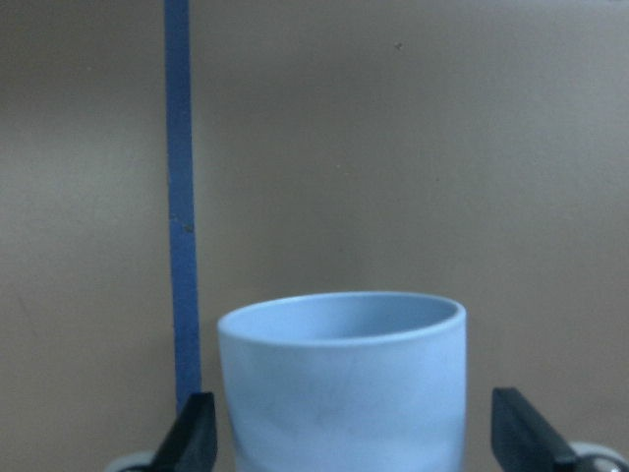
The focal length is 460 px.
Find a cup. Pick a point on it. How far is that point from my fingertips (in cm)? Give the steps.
Where the fingertips would meet: at (350, 402), depth ≈ 16.0 cm
Cup: at (346, 383), depth ≈ 13.4 cm
Ahead = object depth - fingertip depth = 13.4 - 16.0 = -2.6 cm
Right of the fingertips ≈ -0.3 cm
Down from the fingertips ≈ -1.5 cm
Total distance = √(ahead² + right² + down²) = √((-2.6)² + (-0.3)² + (-1.5)²) = 3.0 cm
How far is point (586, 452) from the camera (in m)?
0.194
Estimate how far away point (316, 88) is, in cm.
18.7
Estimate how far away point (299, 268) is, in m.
0.185
